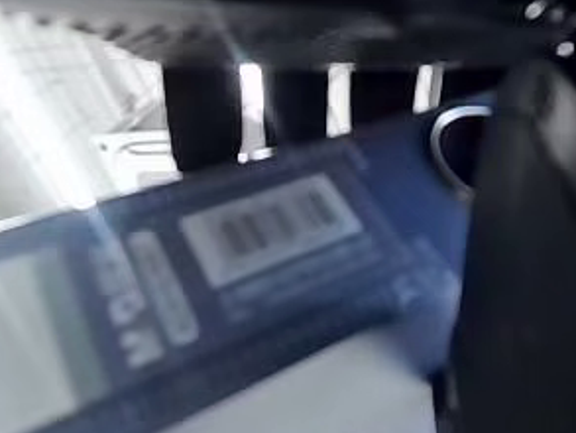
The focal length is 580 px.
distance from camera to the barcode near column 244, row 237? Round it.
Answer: approximately 8 cm
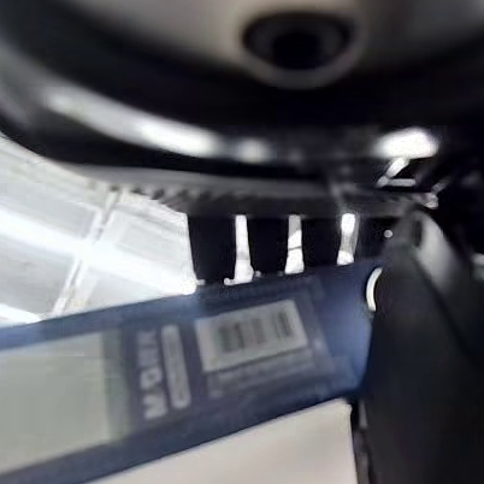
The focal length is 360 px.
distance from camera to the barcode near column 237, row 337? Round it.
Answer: approximately 8 cm
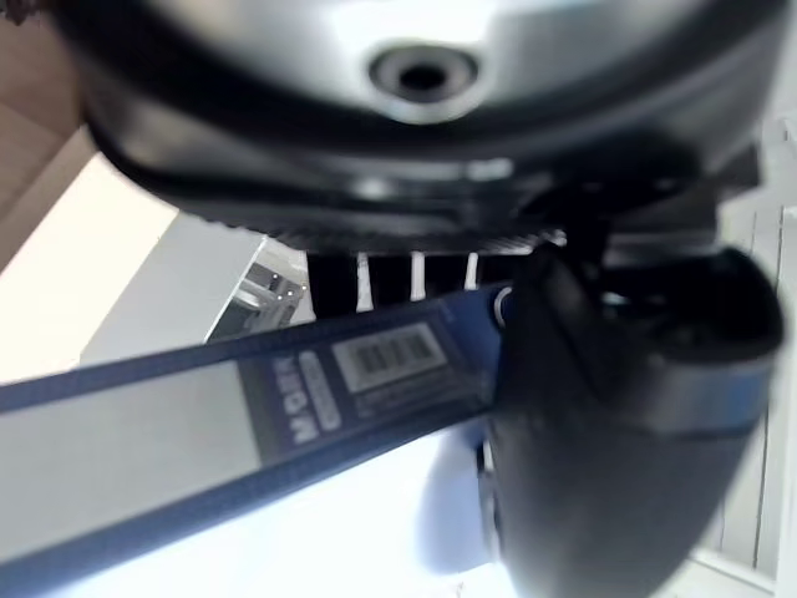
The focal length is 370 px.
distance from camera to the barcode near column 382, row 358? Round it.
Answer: approximately 9 cm
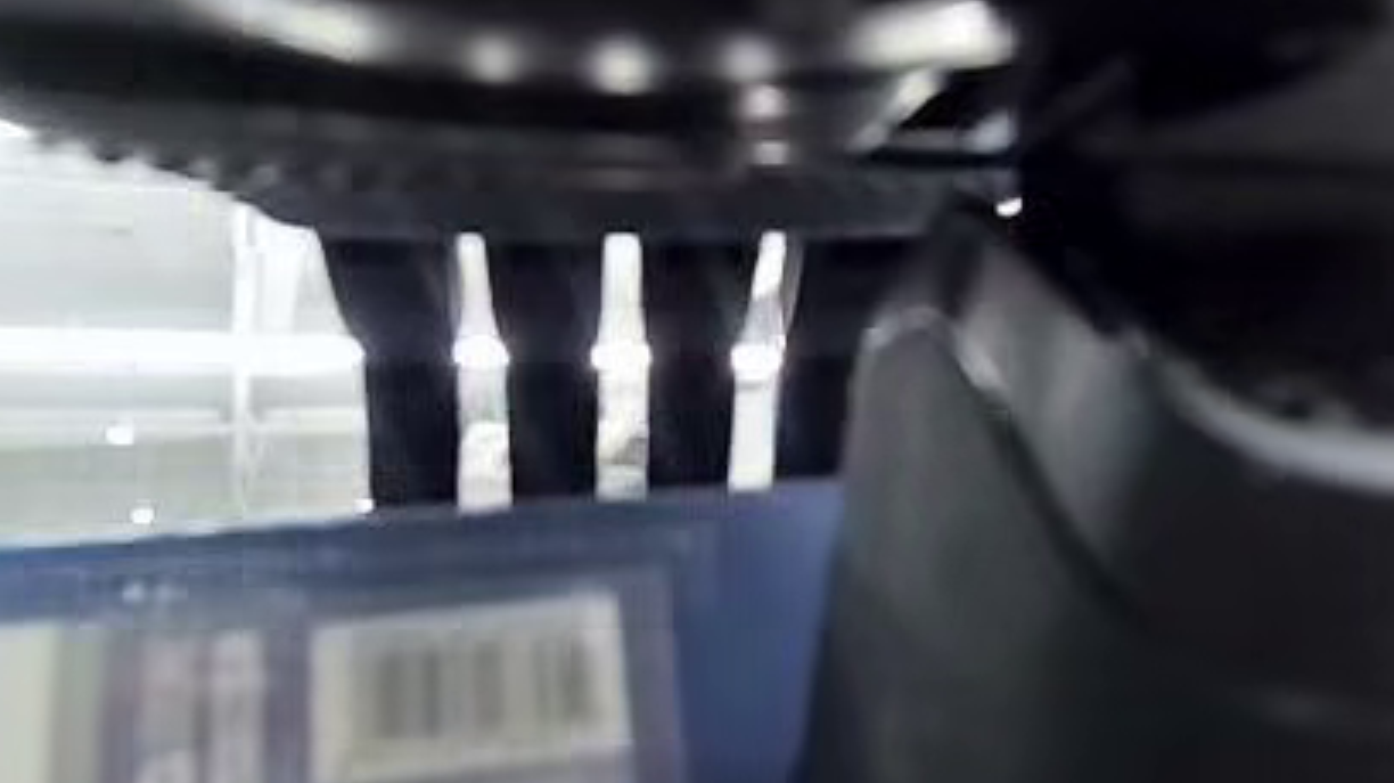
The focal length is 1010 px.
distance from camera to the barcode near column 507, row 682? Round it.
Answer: approximately 8 cm
